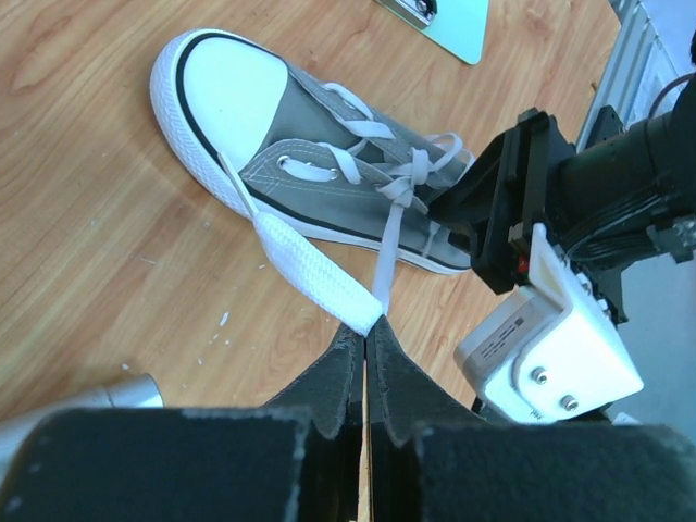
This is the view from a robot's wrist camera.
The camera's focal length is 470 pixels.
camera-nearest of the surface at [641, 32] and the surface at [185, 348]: The surface at [185, 348].
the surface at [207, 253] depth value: 27 centimetres.
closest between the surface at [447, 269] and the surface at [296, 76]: The surface at [296, 76].
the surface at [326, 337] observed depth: 31 centimetres.
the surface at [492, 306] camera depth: 40 centimetres.
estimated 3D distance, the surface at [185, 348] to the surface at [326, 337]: 9 centimetres.
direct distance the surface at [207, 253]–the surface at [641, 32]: 66 centimetres.
